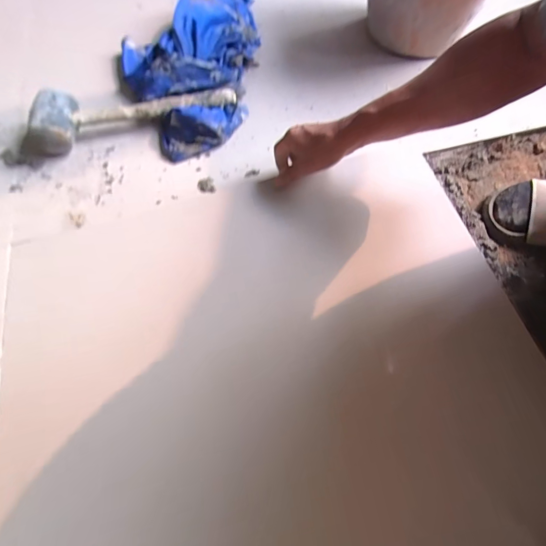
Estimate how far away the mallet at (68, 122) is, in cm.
52.6
